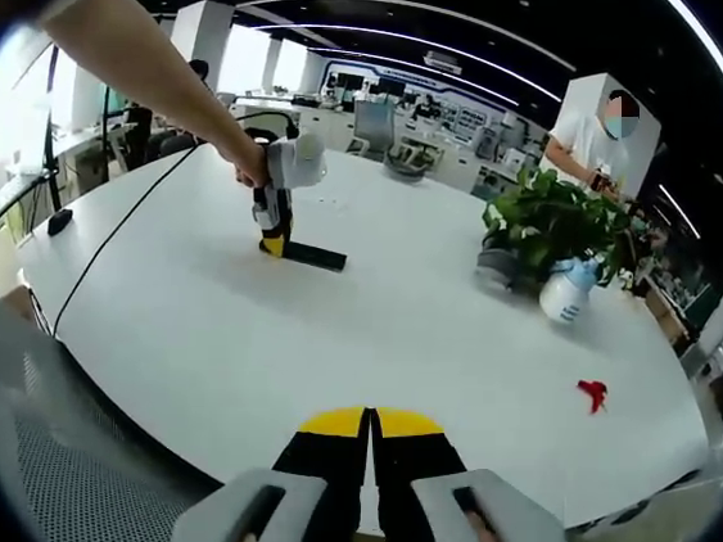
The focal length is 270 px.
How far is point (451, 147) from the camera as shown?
7.798 feet

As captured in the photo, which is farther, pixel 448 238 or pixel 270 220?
pixel 448 238

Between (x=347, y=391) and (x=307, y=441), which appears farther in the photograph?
(x=347, y=391)

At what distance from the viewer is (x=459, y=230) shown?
710 mm

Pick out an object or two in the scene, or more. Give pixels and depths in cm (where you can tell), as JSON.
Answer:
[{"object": "person", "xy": [600, 136]}, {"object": "potted plant", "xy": [555, 221], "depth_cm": 43.3}, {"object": "remote", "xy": [317, 257], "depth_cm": 45.0}, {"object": "white spray bottle", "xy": [564, 292], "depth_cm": 43.0}, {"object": "black cable", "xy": [113, 233]}, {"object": "mesh chair", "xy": [76, 489]}]

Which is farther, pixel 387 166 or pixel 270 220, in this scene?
pixel 387 166

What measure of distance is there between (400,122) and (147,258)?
10.120 ft

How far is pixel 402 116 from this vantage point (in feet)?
9.421

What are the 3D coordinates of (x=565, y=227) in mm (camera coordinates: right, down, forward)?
(412, -93, 431)

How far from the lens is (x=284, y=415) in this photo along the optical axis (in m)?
0.234

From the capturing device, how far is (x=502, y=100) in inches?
163.86

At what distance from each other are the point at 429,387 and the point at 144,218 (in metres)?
0.624

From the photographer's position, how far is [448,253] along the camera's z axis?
58.5cm

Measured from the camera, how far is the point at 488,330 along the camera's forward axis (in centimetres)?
40.6

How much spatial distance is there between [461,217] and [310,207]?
479 millimetres

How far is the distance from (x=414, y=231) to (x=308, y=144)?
0.383 meters

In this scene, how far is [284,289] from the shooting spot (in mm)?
379

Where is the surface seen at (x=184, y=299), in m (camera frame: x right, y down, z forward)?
(-0.245, 0.037, 0.315)
